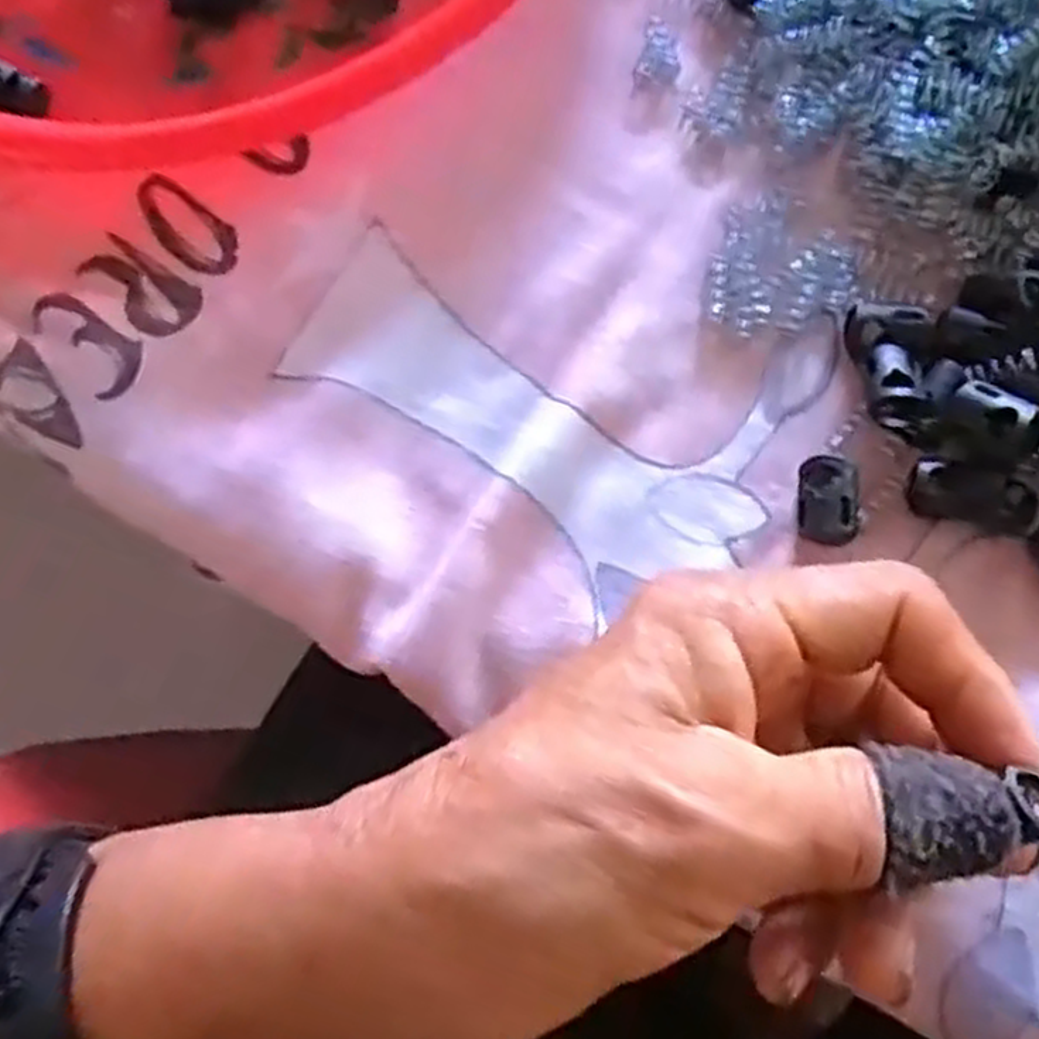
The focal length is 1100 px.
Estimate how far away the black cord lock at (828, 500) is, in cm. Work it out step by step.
Endpoints: (828, 453), (828, 547)
Actual span ~ 2.2 cm
Span in pixels = 547 - 453 = 94 px
Distance from the camera = focal length * actual span / span in pixels = 1100 * 2.2 / 94 = 25.7 cm
